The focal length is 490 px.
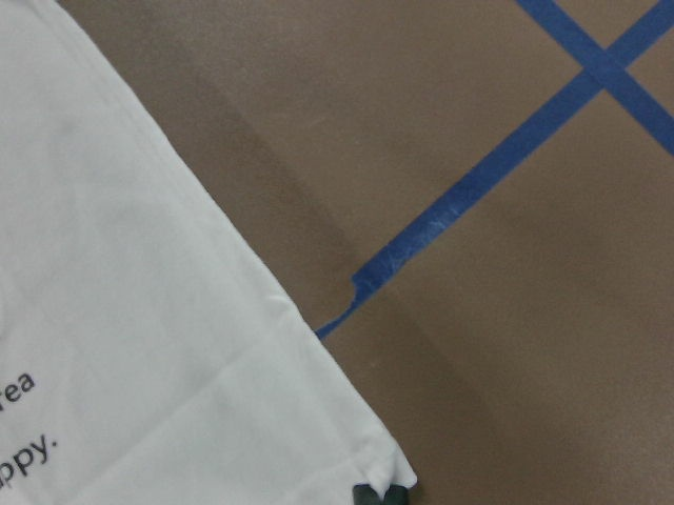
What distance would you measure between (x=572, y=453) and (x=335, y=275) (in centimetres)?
10.1

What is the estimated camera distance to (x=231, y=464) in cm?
17.1

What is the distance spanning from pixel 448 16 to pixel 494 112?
1.61 inches

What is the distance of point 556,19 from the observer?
0.179 metres

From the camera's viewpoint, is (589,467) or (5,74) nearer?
(589,467)

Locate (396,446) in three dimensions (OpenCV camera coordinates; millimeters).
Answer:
(19, 64, 159)

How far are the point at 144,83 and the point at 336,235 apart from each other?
9.6 cm

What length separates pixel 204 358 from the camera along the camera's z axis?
17.5cm

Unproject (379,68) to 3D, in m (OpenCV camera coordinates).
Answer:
(0.015, -0.068, 0.183)

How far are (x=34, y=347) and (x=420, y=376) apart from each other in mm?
144

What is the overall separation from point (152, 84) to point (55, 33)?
0.156 ft

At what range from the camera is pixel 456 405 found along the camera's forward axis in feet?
0.556

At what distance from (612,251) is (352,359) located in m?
0.098

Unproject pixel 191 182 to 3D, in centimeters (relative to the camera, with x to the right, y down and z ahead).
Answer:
(-5.6, -2.6, 18.4)

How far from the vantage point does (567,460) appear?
0.540 ft

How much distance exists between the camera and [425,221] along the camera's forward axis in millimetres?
176

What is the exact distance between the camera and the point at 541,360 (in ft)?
0.552

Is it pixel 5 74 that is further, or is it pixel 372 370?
pixel 5 74

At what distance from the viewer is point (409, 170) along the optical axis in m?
0.178

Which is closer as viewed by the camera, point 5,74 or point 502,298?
point 502,298

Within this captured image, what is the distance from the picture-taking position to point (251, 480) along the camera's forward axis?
16.9 cm
